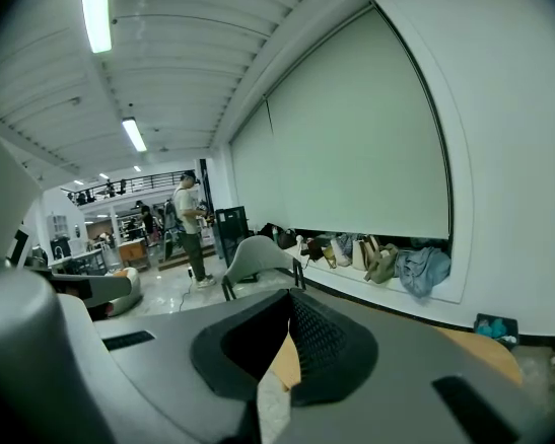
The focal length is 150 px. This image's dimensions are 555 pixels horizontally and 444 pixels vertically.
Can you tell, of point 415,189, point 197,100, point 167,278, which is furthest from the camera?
point 167,278

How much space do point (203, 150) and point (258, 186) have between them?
8.549ft

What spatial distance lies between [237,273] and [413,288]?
118.5 cm

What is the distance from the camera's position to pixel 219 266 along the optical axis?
2.95 metres

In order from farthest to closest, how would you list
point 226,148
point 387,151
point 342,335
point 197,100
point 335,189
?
point 226,148 > point 197,100 > point 335,189 > point 387,151 > point 342,335

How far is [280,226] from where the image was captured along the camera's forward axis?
2.30 metres

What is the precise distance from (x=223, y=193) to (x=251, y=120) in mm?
2021

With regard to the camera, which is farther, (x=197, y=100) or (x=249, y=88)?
(x=197, y=100)

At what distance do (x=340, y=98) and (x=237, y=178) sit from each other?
2.73m

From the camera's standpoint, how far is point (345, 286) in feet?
4.11

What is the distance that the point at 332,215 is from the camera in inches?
57.18

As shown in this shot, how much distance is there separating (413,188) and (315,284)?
4.338ft

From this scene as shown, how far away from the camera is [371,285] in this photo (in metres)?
1.02

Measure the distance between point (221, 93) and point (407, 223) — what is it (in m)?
3.07

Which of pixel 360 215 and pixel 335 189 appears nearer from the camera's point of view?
pixel 360 215

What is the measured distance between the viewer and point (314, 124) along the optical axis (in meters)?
1.35

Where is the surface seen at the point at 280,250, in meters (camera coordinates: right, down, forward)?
(0.022, 0.221, 1.162)

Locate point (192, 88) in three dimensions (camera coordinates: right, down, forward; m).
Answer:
(-1.322, -1.957, 1.698)

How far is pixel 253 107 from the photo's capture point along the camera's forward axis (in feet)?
7.18

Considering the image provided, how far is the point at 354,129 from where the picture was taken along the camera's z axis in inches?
40.46

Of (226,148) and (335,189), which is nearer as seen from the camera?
(335,189)

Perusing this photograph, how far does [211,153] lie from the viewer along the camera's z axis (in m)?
4.01

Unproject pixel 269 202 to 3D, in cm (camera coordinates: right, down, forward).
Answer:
(-13.0, -31.1, 241.8)
